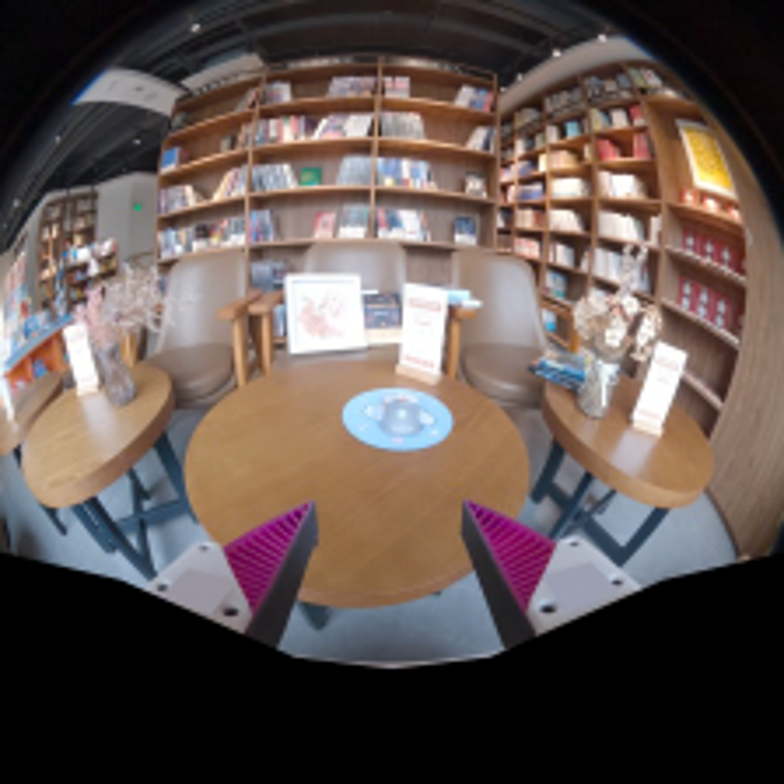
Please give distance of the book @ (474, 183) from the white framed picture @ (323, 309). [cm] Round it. 160
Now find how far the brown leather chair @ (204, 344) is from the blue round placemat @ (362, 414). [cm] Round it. 97
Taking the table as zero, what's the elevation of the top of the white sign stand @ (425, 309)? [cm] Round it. 19
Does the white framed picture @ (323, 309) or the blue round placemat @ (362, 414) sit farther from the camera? white framed picture
